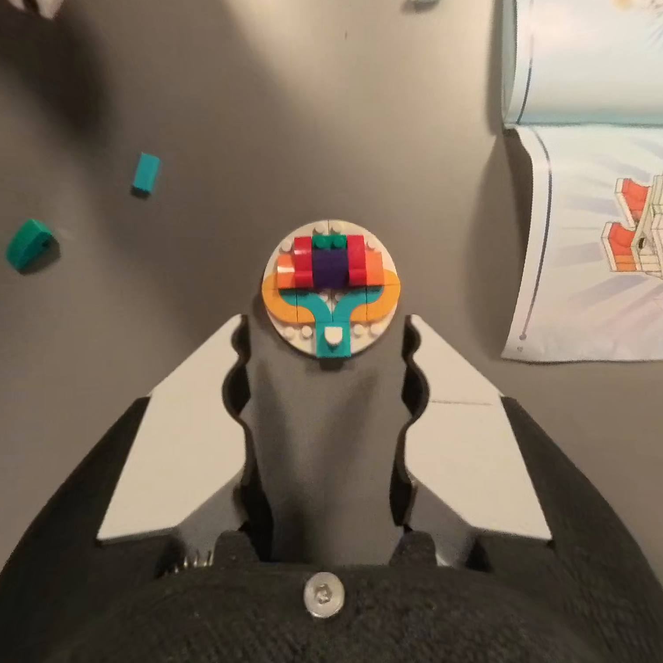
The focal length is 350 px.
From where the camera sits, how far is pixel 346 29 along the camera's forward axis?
0.586 ft

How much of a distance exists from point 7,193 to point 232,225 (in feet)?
0.356

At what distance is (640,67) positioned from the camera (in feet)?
0.558

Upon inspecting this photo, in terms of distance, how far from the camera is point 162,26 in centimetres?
17.7

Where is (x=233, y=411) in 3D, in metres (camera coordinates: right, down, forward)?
(-0.027, 0.022, 0.096)

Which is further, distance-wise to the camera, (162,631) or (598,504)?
(598,504)

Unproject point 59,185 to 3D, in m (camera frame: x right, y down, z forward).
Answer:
(-0.131, -0.070, 0.172)

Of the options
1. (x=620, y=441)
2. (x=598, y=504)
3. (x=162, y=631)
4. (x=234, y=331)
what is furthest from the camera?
(x=620, y=441)

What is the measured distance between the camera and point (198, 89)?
0.176 metres

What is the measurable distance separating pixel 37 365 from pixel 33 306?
2.8cm

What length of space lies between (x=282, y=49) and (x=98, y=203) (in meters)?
0.115

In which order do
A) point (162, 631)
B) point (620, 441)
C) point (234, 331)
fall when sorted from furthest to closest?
point (620, 441)
point (234, 331)
point (162, 631)

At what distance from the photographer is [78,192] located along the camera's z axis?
17.2cm

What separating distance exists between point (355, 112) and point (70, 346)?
0.177 metres

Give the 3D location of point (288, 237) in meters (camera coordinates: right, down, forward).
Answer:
(-0.021, -0.044, 0.171)

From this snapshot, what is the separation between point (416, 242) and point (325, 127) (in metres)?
0.071

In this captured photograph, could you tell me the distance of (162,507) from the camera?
0.064 meters

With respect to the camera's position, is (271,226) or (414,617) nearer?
(414,617)

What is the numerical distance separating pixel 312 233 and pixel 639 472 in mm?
194

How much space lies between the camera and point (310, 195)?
0.174 metres

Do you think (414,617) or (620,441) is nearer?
(414,617)

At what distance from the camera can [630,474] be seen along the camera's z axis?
0.555 feet

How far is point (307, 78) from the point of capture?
0.177 metres
